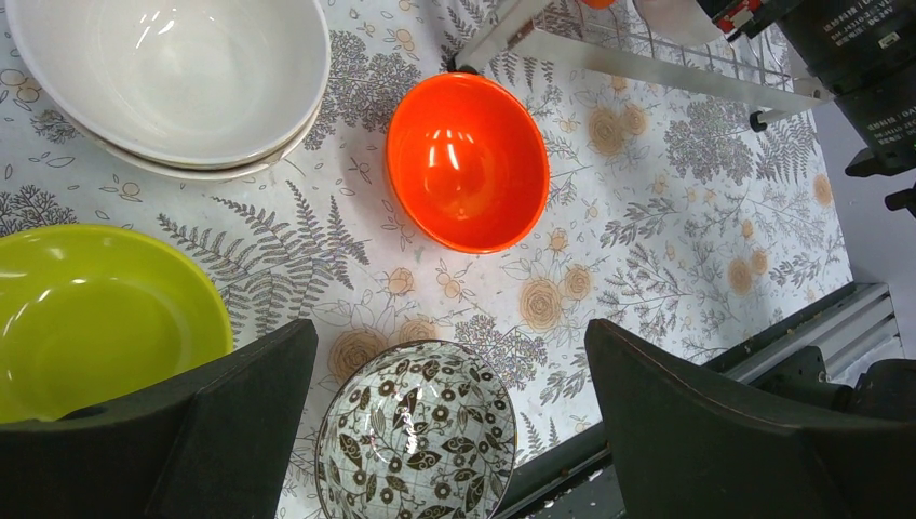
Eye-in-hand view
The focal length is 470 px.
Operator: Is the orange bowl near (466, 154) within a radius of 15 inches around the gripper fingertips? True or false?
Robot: True
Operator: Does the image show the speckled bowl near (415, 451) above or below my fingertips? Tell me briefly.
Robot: The speckled bowl near (415, 451) appears below the fingertips in the image.
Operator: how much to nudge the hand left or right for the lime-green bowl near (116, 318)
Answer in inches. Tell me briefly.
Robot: Around 7 inches to the left.
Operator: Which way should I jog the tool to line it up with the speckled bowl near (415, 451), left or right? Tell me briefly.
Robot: Left, judging by the image.
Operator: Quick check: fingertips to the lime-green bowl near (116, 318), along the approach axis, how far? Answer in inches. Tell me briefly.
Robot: About 2 inches.
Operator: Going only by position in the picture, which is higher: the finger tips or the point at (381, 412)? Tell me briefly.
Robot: The finger tips are higher in the picture.
